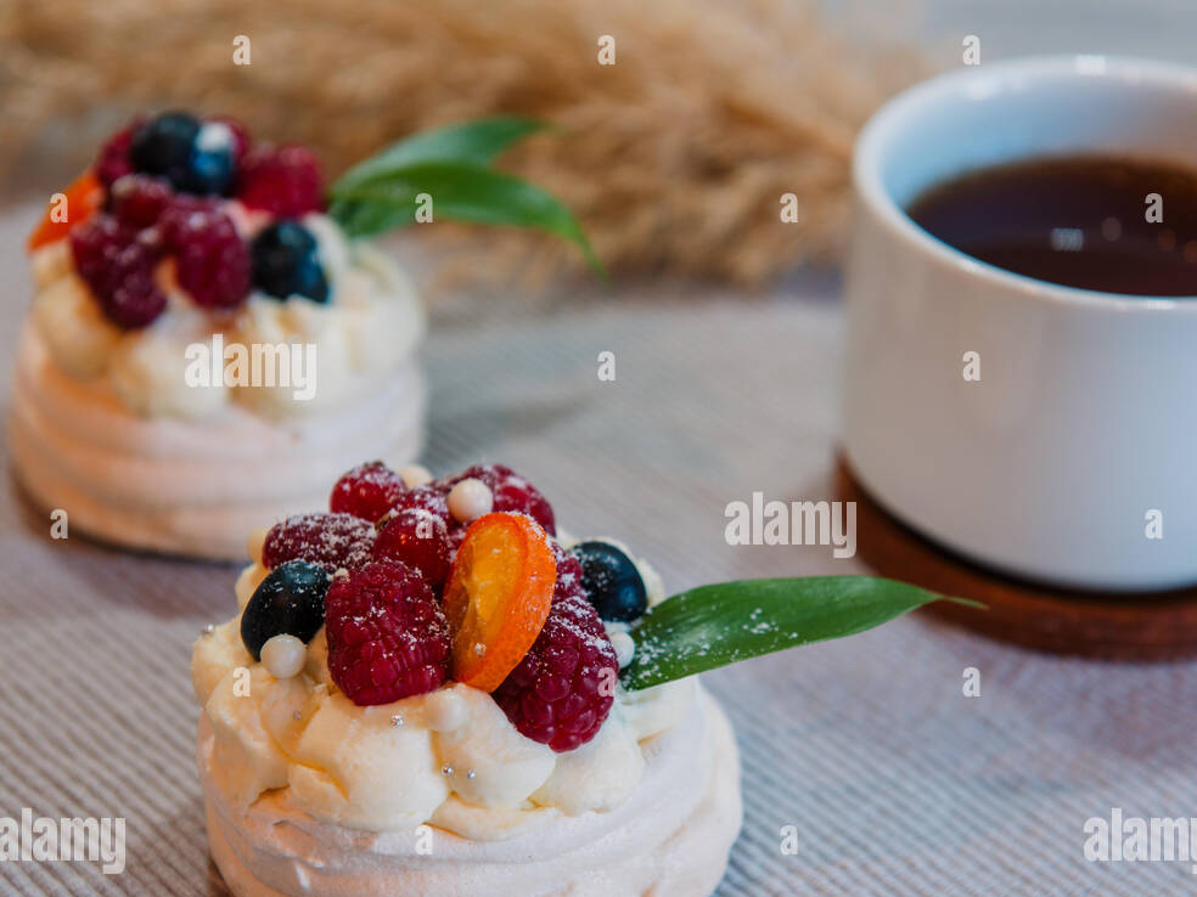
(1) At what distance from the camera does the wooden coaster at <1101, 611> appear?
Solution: It's roughly 39.8 cm from the lens.
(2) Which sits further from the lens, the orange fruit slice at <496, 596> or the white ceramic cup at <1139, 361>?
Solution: The white ceramic cup is the farther one.
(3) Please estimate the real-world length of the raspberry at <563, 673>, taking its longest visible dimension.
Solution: 2.6 cm or so.
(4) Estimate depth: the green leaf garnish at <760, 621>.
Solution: Maybe 34.3 cm.
